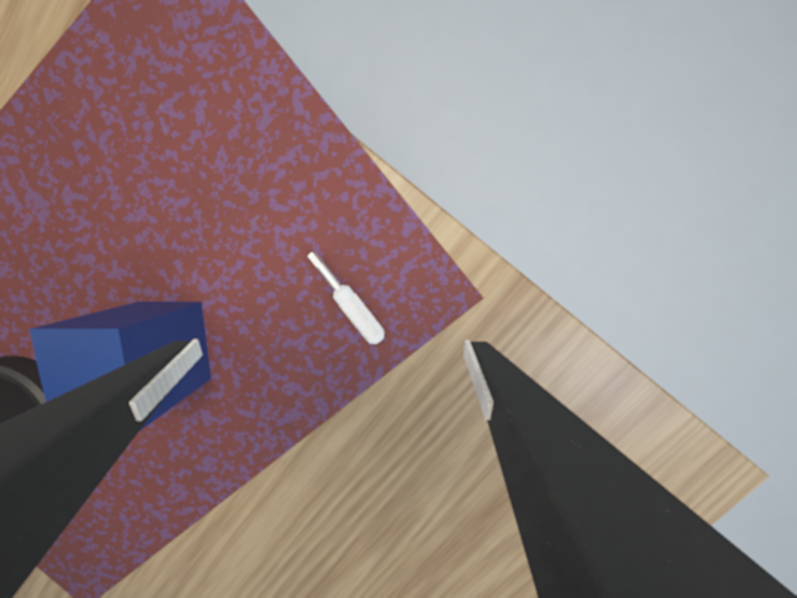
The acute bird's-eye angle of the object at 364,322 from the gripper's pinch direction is 53°.
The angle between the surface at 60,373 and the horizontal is 0°.
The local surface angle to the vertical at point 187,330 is 0°.
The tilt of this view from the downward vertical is 11°.
